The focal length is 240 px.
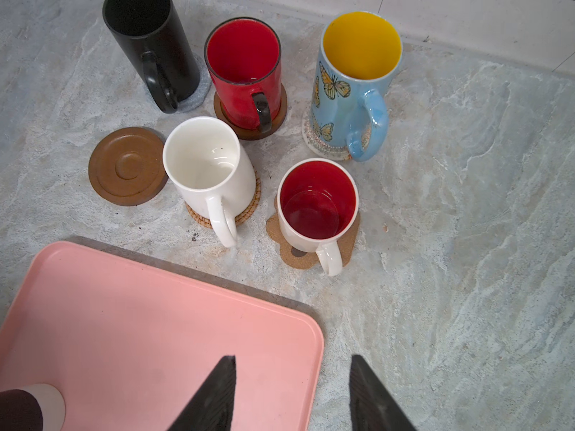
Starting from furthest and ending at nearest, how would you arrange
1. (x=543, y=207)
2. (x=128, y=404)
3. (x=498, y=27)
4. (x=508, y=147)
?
1. (x=498, y=27)
2. (x=508, y=147)
3. (x=543, y=207)
4. (x=128, y=404)

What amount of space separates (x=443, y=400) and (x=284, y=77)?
0.47 m

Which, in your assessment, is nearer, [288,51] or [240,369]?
[240,369]

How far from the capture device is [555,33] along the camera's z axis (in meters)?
0.39

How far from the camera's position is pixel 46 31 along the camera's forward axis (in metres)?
0.42

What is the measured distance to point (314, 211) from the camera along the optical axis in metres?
0.33

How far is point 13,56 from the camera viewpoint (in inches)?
15.97

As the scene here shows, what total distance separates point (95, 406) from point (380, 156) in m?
0.47

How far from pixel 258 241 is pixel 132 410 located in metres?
0.24

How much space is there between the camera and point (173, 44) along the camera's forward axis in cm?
31.2

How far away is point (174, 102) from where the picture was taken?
0.34 meters

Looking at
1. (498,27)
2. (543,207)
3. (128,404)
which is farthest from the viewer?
(498,27)

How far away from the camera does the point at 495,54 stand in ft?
1.42

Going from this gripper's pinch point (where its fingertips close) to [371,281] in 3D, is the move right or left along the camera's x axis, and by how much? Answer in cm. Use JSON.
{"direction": "right", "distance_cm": 11.1}

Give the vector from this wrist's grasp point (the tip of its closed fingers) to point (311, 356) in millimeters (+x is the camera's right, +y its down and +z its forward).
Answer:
(31, 105, 195)

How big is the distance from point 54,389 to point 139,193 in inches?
9.42

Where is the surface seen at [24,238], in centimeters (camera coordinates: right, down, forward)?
(-35.8, 2.9, 32.6)

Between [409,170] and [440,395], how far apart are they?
10.85 inches

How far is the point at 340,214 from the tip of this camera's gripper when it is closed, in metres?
0.23

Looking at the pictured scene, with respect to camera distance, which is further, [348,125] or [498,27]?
[498,27]

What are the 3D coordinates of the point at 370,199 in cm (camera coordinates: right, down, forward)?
(11.7, -1.9, 34.5)

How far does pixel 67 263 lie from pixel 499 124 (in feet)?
2.11

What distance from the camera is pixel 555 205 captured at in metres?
0.34

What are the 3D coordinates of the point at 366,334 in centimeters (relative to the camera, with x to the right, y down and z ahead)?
(9.9, 14.1, 29.6)

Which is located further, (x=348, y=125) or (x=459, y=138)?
(x=459, y=138)

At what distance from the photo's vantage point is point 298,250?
31.7cm

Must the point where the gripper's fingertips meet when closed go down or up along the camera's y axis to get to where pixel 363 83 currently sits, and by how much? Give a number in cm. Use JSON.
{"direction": "up", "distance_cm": 17.6}
